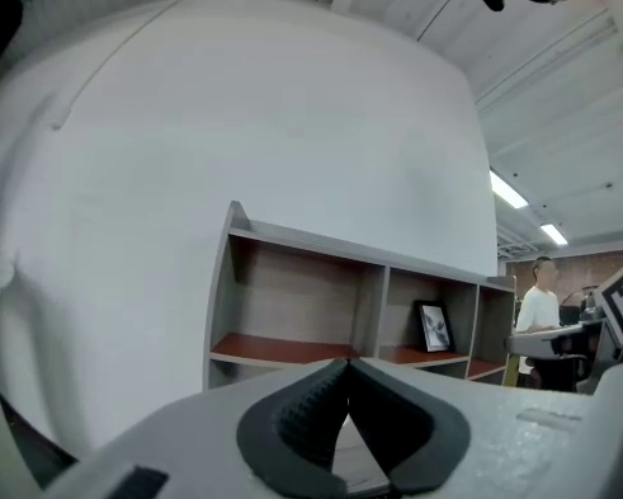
Of the point at <311, 135> and the point at <498, 142>, nearest the camera position is the point at <311, 135>.
The point at <442, 122> sits deeper in the scene than the point at <239, 113>, by 0.16 m.
The distance from the camera to the point at <169, 235> is 0.43 m.
The 3D distance between the point at <311, 135> and the point at <239, 113> comes to 0.22 m.
Straight-line distance, the point at <442, 122> to the point at <331, 338>: 0.99 m.
From the point at <169, 235> to the point at <301, 133> it is 0.44 m.
The camera depth at the point at <331, 338> is 0.45 m.
Looking through the camera, the point at <301, 133> is about 0.52 m away.
